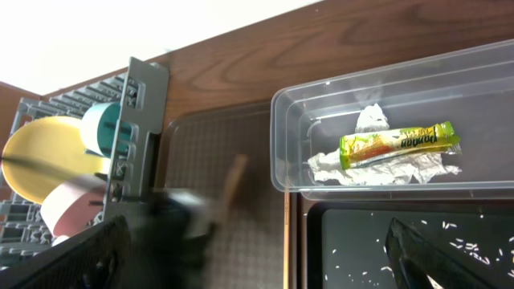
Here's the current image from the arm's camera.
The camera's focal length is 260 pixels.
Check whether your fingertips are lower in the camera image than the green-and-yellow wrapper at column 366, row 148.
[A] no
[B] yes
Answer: [B] yes
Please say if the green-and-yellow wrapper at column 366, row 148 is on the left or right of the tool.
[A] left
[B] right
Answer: [B] right
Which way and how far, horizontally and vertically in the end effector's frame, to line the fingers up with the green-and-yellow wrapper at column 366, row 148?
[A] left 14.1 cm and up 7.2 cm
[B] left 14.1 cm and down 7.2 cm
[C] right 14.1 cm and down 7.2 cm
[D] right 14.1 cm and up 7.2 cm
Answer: [C] right 14.1 cm and down 7.2 cm
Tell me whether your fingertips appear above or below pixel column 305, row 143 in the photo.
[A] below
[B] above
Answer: [A] below
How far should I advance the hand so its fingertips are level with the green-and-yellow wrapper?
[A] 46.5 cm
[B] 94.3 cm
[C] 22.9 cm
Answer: [C] 22.9 cm
